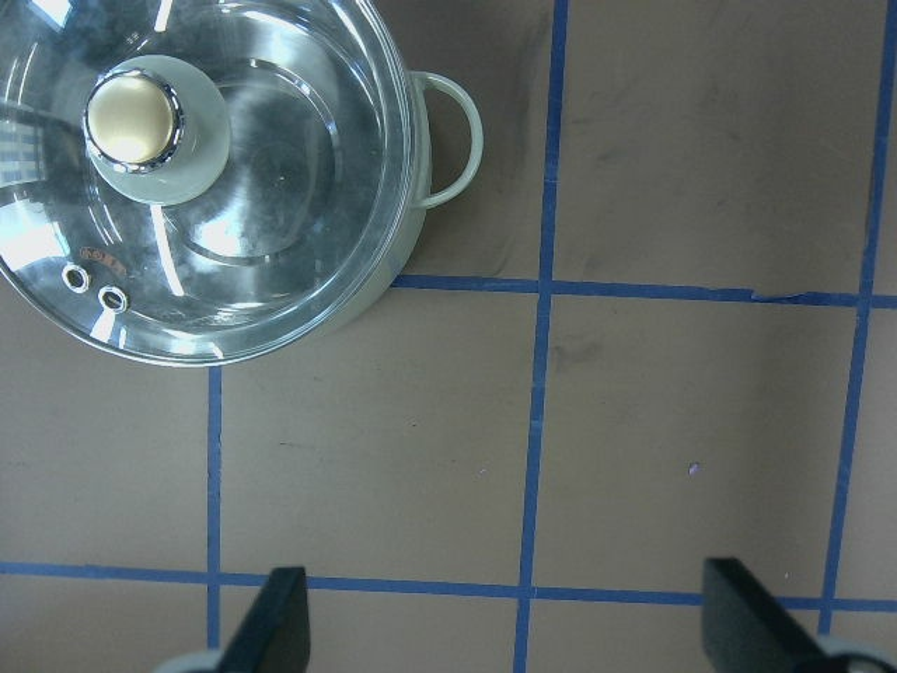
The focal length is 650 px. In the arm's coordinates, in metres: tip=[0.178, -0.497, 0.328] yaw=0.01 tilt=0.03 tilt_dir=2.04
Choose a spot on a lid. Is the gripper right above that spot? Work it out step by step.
Lid: at (206, 154)
Where the gripper would land: (476, 386)
Error right in the picture: about -0.127 m
Error up in the picture: about 0.136 m
Picture right, in the arm's axes = (cos(yaw), sin(yaw)) = (cos(0.01), sin(0.01)) = (1.000, 0.010)
Picture up, in the arm's axes = (-sin(yaw), cos(yaw)) = (-0.010, 1.000)
Move = error right * picture right + error up * picture up = -0.127 * (1.000, 0.010) + 0.136 * (-0.010, 1.000) = (-0.128, 0.135) m
Goal = tip + move = (0.178, -0.497) + (-0.128, 0.135) = (0.050, -0.362) m
Length of the move = sqrt((-0.128)^2 + 0.135^2) = 0.186 m
Lined up (within 0.02 m)? 0.186 >= 0.02, so no
